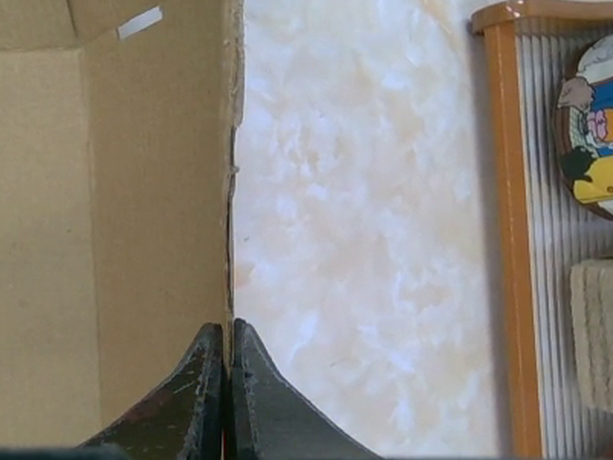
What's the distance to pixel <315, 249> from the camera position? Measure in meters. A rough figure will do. About 0.32 m
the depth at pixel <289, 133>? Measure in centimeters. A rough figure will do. About 31 cm
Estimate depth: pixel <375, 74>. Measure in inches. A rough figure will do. About 14 in
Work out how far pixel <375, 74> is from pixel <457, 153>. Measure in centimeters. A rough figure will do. About 8 cm
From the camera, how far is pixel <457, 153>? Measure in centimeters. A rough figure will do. About 38 cm
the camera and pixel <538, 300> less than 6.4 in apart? No
